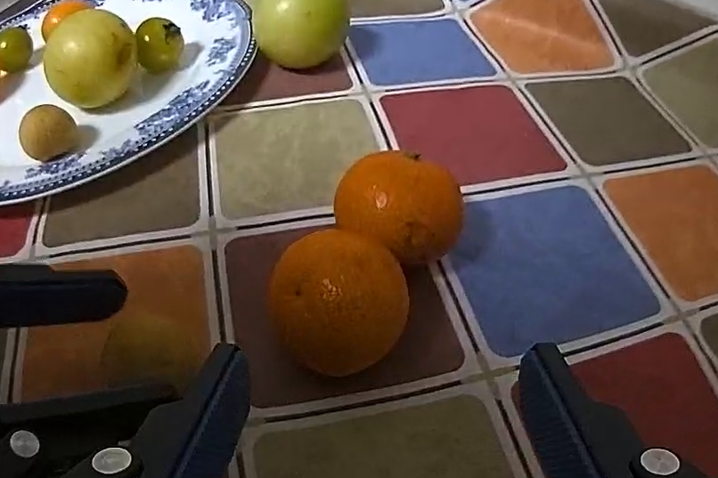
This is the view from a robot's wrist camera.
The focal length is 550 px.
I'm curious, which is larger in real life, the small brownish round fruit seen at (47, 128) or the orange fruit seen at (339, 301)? The orange fruit.
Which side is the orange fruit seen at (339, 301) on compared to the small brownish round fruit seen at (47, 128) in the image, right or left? Right.
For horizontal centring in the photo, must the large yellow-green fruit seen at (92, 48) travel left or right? Right.
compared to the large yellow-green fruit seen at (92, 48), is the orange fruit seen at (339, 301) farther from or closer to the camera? Closer.
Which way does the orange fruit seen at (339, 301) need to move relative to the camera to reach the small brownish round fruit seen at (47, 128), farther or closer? Farther.
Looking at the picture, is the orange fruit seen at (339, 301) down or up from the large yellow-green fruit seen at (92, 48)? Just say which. Down.
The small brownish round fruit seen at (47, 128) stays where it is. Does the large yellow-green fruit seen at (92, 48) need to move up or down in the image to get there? Down.
